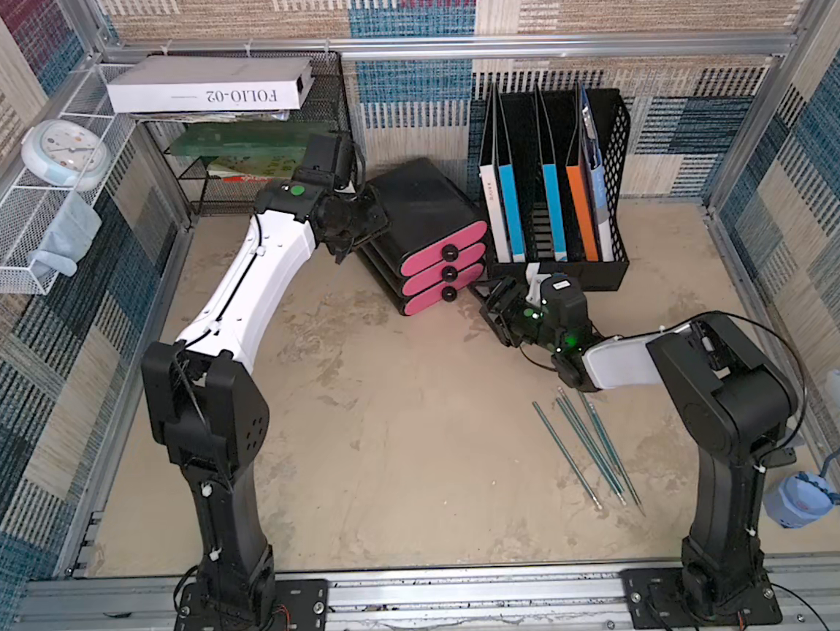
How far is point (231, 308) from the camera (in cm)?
52.9
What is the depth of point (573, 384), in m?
0.78
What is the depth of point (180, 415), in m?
0.53
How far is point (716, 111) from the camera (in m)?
1.10
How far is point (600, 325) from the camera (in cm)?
103.5
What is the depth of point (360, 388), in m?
0.96
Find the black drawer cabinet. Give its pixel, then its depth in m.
(424, 235), 0.946 m
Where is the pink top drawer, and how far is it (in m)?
(444, 250), 0.947 m
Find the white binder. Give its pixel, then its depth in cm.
(492, 194), 90.4 cm
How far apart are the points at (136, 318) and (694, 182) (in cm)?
120.9
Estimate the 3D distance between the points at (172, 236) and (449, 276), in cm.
66.5
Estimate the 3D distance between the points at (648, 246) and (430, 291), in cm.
48.0
